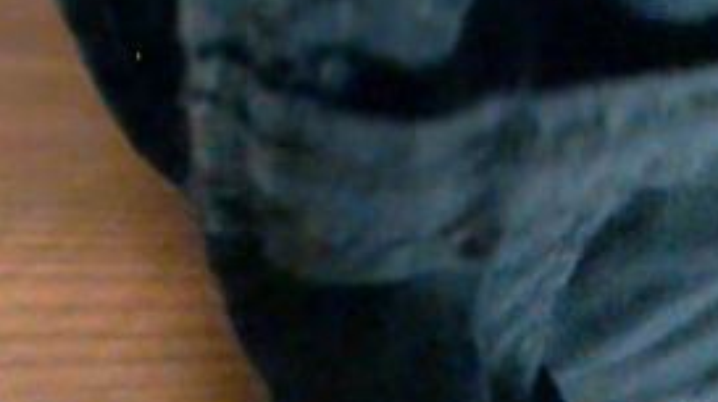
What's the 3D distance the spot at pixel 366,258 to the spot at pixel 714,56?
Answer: About 4.8 cm.
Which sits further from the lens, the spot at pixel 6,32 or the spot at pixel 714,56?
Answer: The spot at pixel 714,56.
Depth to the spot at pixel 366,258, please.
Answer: About 8.9 cm.
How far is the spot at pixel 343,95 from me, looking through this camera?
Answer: About 8.2 cm.
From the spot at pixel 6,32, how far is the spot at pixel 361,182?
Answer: About 3.3 cm.
